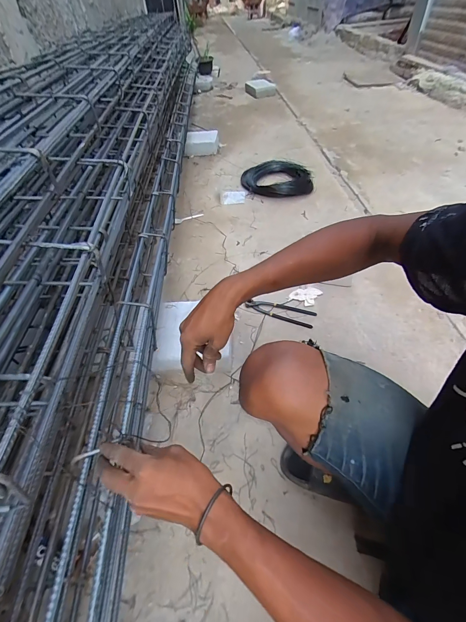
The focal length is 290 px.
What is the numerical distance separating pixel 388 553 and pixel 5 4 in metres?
1.67

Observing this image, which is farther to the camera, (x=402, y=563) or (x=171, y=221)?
(x=171, y=221)

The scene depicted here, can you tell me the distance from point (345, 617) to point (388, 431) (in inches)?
6.78

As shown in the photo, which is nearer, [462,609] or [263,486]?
[462,609]

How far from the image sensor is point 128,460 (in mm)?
317

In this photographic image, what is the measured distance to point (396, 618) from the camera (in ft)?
0.81

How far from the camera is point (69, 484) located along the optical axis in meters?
0.42

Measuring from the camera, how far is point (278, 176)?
4.638ft

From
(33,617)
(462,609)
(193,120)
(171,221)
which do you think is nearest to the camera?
(462,609)

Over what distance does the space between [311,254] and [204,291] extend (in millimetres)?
598

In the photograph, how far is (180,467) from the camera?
31.7 cm

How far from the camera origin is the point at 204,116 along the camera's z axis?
7.172 feet

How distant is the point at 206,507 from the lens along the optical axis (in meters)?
0.30

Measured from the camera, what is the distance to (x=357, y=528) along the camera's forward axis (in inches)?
20.59

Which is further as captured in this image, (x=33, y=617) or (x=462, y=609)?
(x=33, y=617)

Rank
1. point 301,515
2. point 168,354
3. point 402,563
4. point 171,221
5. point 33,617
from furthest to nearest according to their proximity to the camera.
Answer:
point 171,221 > point 168,354 > point 301,515 > point 402,563 > point 33,617

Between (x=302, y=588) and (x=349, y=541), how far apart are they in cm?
34.3

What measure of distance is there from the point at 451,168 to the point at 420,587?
157.6 cm

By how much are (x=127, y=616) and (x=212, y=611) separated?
0.14 meters

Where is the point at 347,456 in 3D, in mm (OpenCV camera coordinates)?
(126, 159, 320)

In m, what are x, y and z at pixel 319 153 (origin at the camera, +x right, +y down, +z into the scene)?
(0.476, -0.864, 1.593)

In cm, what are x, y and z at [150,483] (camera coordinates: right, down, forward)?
(-8.5, 17.8, 30.0)

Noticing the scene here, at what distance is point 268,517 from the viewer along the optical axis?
547 millimetres
